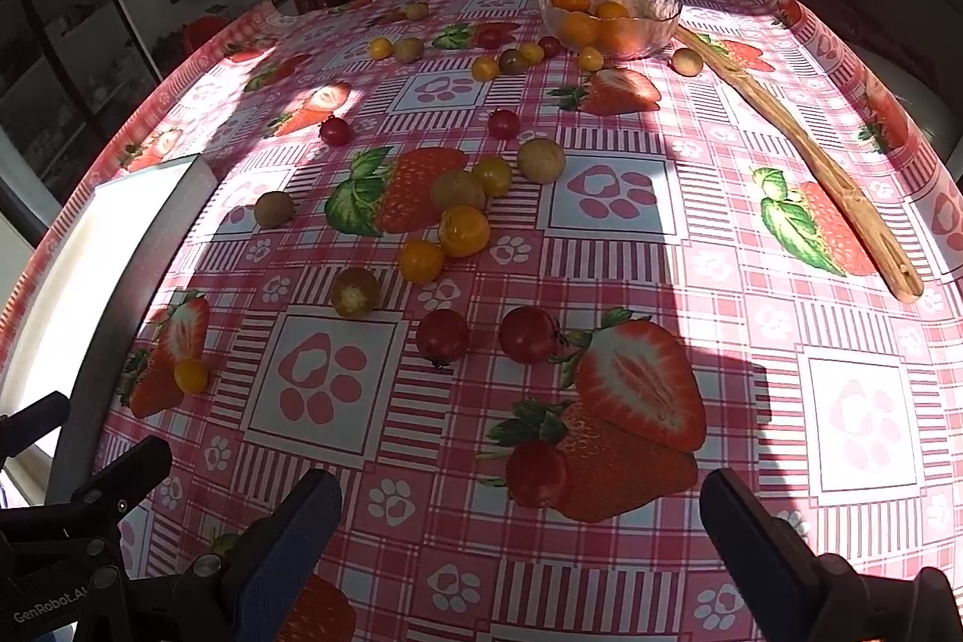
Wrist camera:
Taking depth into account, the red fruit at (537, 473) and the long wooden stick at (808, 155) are 266 mm apart.
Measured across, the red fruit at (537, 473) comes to 21 mm.
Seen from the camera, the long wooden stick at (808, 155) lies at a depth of 215 mm.
